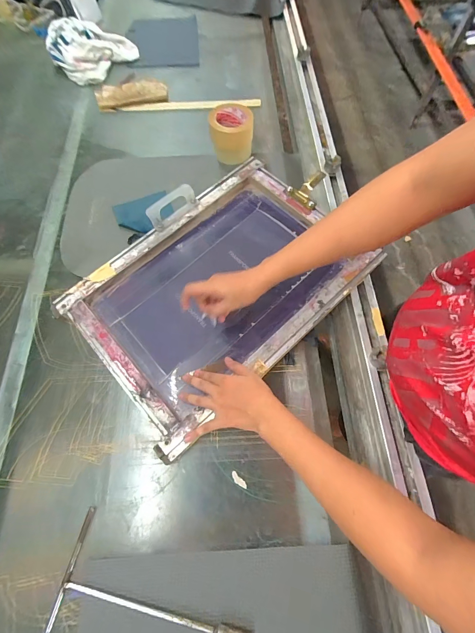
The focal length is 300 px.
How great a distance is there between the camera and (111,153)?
0.80 meters

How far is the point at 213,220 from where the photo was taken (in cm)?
68.6

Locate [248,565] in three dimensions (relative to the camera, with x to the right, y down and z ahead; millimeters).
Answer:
(17, 377, 452)

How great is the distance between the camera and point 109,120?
2.850 ft

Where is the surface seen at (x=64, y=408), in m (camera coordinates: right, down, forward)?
(-0.316, 0.168, 0.548)

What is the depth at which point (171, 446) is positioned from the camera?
0.50 metres

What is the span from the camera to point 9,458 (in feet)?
1.68

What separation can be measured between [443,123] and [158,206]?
6.656 ft

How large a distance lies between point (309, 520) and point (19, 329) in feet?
2.15

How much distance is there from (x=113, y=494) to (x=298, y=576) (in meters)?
0.31

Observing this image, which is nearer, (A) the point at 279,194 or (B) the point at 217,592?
(B) the point at 217,592

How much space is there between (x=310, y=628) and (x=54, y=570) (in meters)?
0.38

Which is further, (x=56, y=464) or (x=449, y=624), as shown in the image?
(x=56, y=464)

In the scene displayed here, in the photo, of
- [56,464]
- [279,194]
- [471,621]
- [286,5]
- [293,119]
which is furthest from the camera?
[286,5]

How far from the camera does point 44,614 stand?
0.42 metres

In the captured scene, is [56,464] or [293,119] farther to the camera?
[293,119]

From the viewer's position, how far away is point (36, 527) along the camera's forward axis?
467 millimetres

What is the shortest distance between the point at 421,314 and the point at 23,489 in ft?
2.12

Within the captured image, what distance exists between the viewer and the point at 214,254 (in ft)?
2.15

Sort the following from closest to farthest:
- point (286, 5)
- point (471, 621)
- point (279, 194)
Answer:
1. point (471, 621)
2. point (279, 194)
3. point (286, 5)

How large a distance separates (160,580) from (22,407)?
0.38 meters

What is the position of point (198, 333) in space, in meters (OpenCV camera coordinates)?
(-0.078, 0.035, 0.602)

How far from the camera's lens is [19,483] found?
1.612 feet
